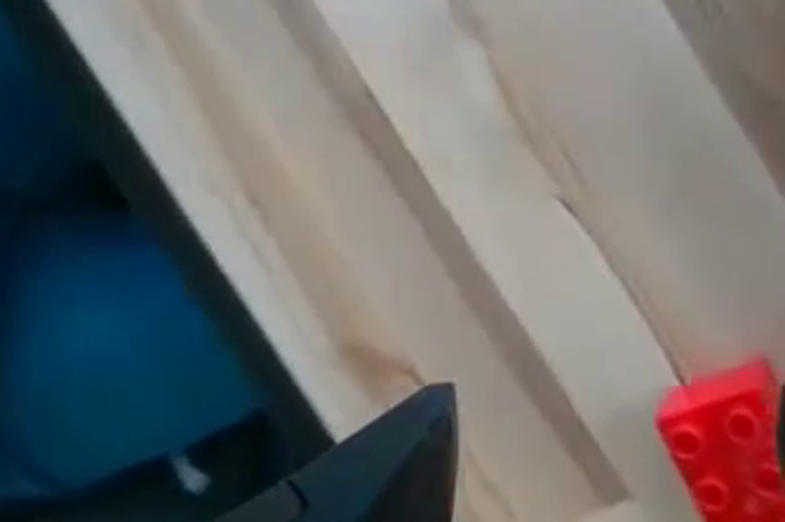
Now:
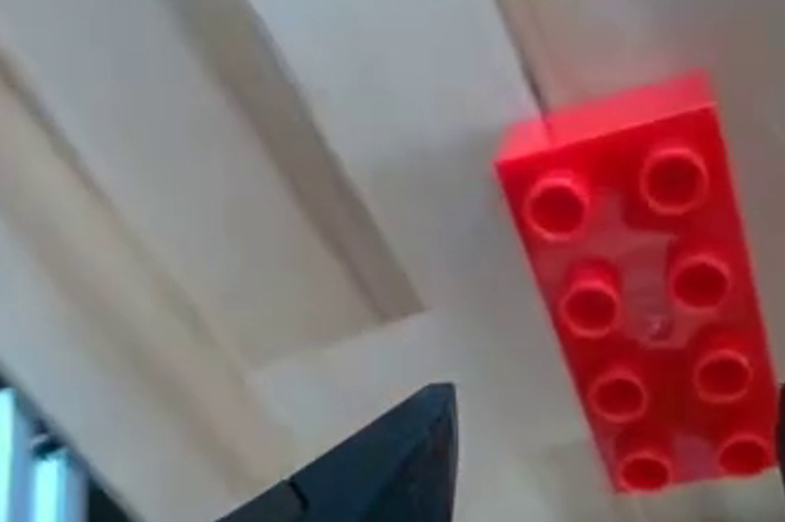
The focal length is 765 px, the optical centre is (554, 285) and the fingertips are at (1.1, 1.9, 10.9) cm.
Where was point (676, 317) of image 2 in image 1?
[759, 499]
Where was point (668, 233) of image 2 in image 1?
[746, 454]
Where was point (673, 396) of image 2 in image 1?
out of view
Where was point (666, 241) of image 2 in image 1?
[746, 458]
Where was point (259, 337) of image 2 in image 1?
[540, 516]
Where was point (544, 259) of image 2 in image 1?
[686, 469]
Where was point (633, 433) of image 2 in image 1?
out of view
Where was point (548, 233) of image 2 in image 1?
[684, 454]
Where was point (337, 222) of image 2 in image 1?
[579, 447]
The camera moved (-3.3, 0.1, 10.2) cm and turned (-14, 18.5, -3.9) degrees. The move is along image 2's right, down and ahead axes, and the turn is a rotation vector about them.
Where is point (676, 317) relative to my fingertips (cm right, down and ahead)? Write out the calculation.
In image 1: (759, 499)
Lens distortion: small
Without the rotation = (759, 499) rotated by (14, -18.5, 3.9) degrees = (496, 306)
Parallax in x = 496 - 676 = -180 px
Pixels from centre = 496 - 554 = -58 px
Depth = (focal length * move right - pixels from centre * move ahead) / parallax = (765 * (-3.3) - (-58) * 10.2) / (-180) = (-2524.5 - (-591.6)) / (-180) = -1932.9 / (-180) = 10.7 cm
Right of the camera = (x - centre x) * depth / focal length = (676 - 554) * 10.7 / 765 = 1.7 cm
Down from the camera = (y - centre y) * depth / focal length = (317 - 285) * 10.7 / 765 = 0.4 cm
From the fingertips = (right, down, depth) - fingertips = (1.7, 0.4, 10.7) - (1.1, 1.9, 10.9) = (0.6, -1.5, -0.2) cm
Between the fingers? maybe
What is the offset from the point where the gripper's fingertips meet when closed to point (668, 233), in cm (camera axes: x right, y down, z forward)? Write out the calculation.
In image 1: (746, 454)
Lens distortion: small
Without the rotation = (746, 454) rotated by (14, -18.5, 3.9) degrees = (487, 265)
Parallax in x = 487 - 668 = -181 px
Pixels from centre = 487 - 554 = -67 px
Depth = (focal length * move right - pixels from centre * move ahead) / parallax = (765 * (-3.3) - (-67) * 10.2) / (-181) = (-2524.5 - (-683.4)) / (-181) = -1841.1 / (-181) = 10.2 cm
Right of the camera = (x - centre x) * depth / focal length = (668 - 554) * 10.2 / 765 = 1.5 cm
Down from the camera = (y - centre y) * depth / focal length = (233 - 285) * 10.2 / 765 = -0.7 cm
From the fingertips = (right, down, depth) - fingertips = (1.5, -0.7, 10.2) - (1.1, 1.9, 10.9) = (0.4, -2.6, -0.7) cm
Between the fingers? no
